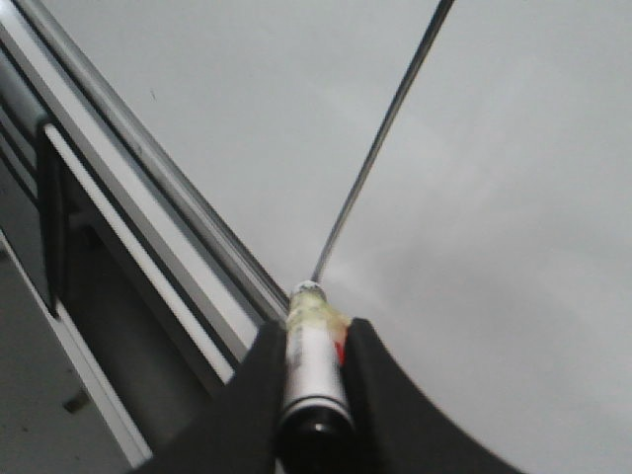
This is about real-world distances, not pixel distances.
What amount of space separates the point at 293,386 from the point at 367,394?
0.058 feet

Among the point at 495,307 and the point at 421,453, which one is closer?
the point at 421,453

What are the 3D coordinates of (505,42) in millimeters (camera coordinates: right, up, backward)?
(51, 51, -135)

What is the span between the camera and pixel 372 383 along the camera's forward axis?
0.08 meters

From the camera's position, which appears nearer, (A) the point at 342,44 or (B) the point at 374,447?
(B) the point at 374,447

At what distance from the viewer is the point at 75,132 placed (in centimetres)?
36.2

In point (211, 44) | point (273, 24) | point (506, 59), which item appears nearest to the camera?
point (506, 59)

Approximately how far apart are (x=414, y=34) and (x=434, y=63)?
0.039 ft

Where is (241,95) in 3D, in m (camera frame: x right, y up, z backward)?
(-0.036, 0.060, -0.220)

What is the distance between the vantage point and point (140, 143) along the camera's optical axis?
297mm

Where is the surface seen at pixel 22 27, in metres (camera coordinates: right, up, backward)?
(-0.248, 0.167, -0.406)

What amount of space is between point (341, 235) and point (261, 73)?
0.08 metres

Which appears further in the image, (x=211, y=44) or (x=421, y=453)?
(x=211, y=44)

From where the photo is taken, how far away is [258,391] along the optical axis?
81mm

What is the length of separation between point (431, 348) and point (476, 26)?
0.12 meters

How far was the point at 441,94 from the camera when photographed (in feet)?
0.50

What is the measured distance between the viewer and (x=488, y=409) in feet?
0.58

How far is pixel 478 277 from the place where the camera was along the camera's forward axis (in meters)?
0.16

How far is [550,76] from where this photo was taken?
5.10 inches

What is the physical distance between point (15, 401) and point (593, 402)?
41.20 inches

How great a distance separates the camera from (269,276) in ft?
0.82

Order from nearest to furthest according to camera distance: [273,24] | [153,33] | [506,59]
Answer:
1. [506,59]
2. [273,24]
3. [153,33]

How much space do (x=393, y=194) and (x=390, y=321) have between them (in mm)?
55
